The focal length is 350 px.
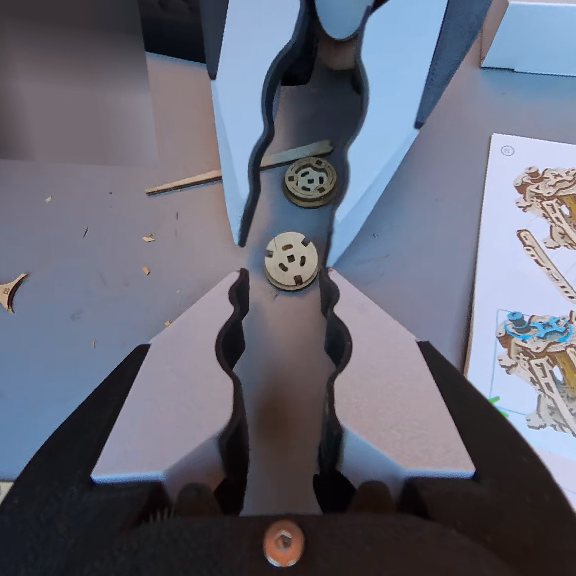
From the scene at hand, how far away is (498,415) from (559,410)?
85 mm

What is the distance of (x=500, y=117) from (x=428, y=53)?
0.100 meters

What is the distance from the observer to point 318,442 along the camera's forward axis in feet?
0.449

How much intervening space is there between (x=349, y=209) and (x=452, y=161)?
8.3 cm

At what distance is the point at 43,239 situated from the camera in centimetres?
18.8

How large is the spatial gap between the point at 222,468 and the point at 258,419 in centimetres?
7.4

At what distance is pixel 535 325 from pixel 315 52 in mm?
186

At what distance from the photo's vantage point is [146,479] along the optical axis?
0.201 ft

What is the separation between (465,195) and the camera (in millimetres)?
177

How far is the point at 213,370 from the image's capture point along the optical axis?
8.5 cm

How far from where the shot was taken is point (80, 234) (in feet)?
0.614

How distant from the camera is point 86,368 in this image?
15.7 centimetres

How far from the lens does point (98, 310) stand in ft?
0.553

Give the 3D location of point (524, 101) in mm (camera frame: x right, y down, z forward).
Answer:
(131, -103, 196)

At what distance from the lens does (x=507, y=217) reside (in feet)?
0.552

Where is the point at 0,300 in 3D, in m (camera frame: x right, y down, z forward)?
(-0.143, 0.007, 0.172)

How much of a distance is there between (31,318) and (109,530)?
15.3cm

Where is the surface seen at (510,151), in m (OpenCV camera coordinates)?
(0.116, -0.071, 0.183)
